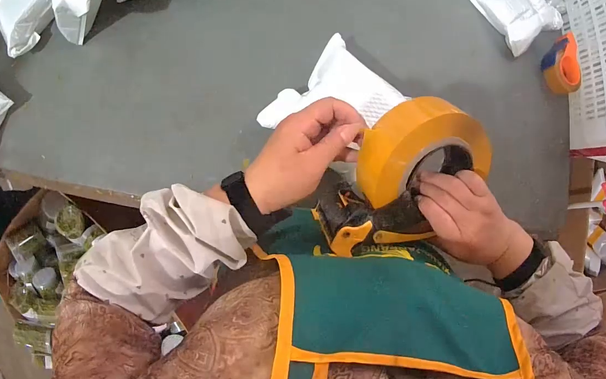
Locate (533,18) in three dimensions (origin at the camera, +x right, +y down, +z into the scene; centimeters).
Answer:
(52.1, -36.4, 55.1)

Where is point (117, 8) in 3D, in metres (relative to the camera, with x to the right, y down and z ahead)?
(-0.394, -0.367, 0.553)

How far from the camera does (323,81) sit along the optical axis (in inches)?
20.42

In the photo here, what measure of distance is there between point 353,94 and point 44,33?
2.277 feet

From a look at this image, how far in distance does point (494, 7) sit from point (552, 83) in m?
0.238

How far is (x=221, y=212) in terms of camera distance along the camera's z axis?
11.22 inches

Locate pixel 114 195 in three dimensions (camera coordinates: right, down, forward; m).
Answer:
(-0.368, 0.020, 0.590)

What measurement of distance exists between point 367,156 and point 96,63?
0.589 metres

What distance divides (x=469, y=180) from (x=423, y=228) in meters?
0.070

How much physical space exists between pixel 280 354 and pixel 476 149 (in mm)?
270

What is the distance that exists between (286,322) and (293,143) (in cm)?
15.4

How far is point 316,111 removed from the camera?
29.9cm

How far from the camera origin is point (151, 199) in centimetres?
30.5

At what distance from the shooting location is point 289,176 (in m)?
0.299

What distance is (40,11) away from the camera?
18.84 inches

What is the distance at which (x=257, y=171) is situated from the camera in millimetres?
300

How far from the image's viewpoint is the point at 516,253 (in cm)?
32.5

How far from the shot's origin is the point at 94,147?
559 mm
